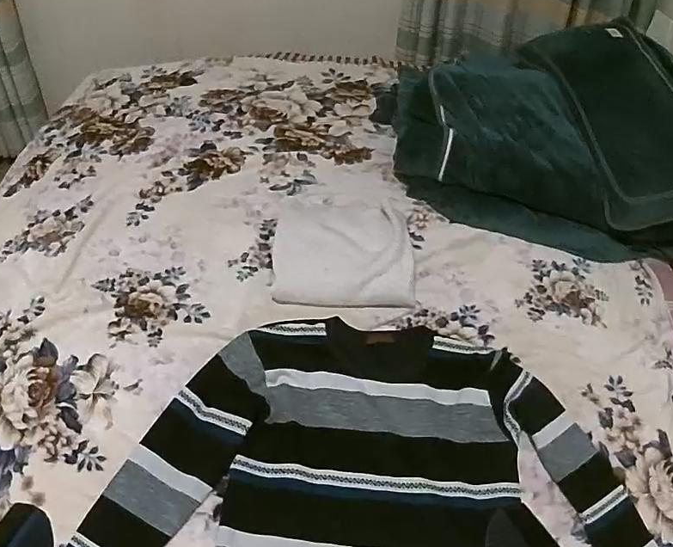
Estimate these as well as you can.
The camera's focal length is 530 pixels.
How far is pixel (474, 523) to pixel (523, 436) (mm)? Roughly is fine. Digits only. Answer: 160
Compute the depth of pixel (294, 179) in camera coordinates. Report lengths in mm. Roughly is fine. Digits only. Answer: 1092
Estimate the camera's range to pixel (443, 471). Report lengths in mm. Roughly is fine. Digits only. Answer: 679
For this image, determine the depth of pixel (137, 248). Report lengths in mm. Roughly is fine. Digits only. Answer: 939
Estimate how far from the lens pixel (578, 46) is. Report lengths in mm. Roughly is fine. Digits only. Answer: 1127
